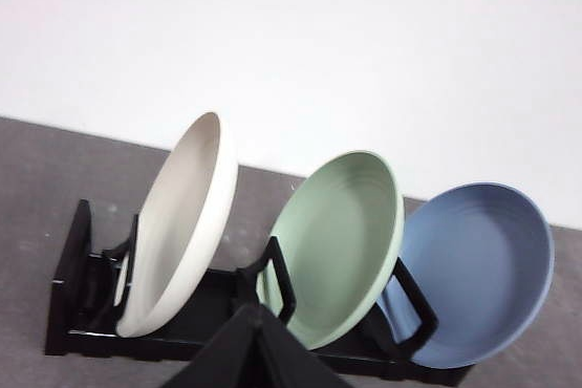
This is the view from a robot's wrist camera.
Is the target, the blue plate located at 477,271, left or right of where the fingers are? right
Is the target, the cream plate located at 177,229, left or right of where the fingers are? left
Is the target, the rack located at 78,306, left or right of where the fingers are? left
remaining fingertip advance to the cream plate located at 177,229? about 28.9 centimetres
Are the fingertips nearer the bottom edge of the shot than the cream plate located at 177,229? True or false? true
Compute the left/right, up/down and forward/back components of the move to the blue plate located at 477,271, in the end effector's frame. right 22.8 centimetres / down 14.6 centimetres / forward 33.8 centimetres
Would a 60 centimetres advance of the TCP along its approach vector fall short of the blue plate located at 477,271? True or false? false
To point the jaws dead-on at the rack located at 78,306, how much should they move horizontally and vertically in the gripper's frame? left 15.5 centimetres / down 14.3 centimetres
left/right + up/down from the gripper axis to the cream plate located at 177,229 left 6.9 centimetres / down 8.1 centimetres
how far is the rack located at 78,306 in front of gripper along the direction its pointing about 26.1 centimetres
